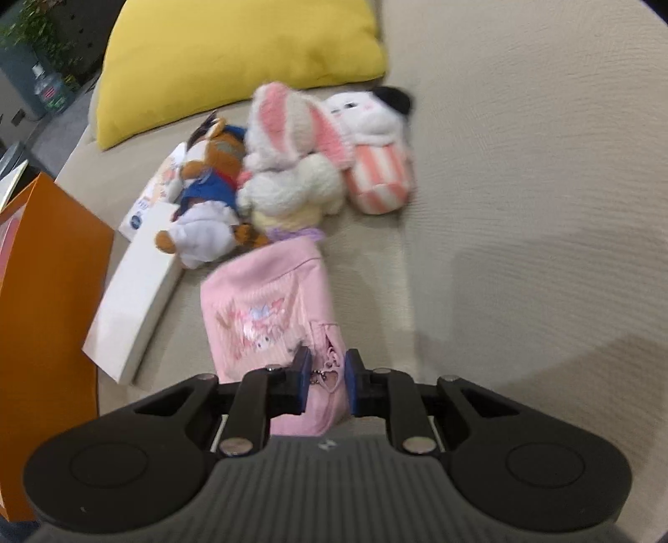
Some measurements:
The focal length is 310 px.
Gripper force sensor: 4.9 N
Depth to the pink pouch at (267, 317), please. Report lengths in millimetres.
=> 164
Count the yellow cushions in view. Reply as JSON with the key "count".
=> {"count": 1}
nearer the camera? point (518, 354) or point (392, 93)
=> point (518, 354)
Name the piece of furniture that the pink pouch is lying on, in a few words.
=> A beige sofa
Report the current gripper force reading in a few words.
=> 4.9 N
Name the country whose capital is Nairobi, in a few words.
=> Kenya
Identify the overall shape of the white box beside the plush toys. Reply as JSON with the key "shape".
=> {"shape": "rectangular"}
